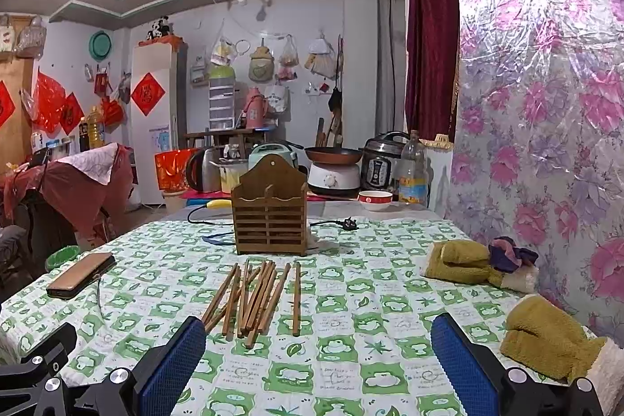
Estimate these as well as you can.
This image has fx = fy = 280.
The slatted wooden utensil holder near (270, 194) stays where it is. Does the red-and-white bowl near (372, 200) need to be moved left or right to reach it? Answer: Left.
Would the gripper, opening to 20 cm, be too small for the slatted wooden utensil holder near (270, 194)? Answer: No.
Okay, so there's the slatted wooden utensil holder near (270, 194). Is the red-and-white bowl near (372, 200) closer to the camera than that, or farther? Answer: Farther.
